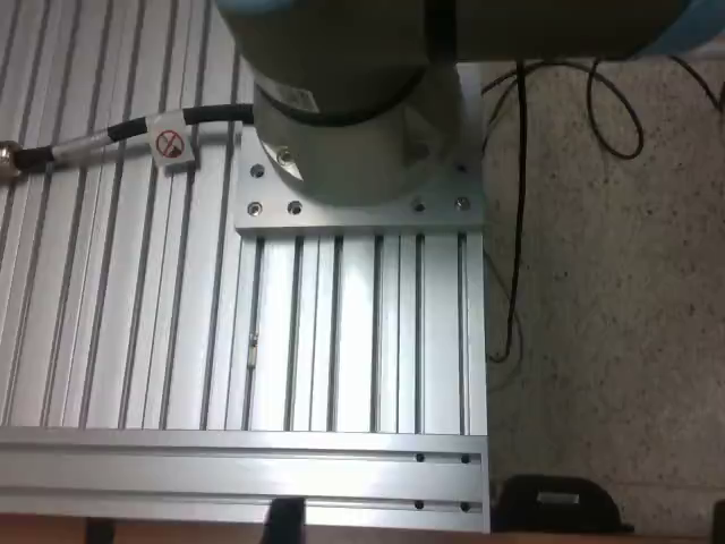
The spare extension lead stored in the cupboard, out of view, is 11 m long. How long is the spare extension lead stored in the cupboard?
The spare extension lead is 11 m long.

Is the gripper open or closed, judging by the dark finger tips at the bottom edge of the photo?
The gripper looks open, as there is a gap between the dark tips at the bottom edge.

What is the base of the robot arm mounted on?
The base of the robot arm is mounted on a flat metal plate on top of a grooved metal table.

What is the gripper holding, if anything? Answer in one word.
Nothing

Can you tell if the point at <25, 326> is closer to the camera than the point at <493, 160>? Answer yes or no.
yes

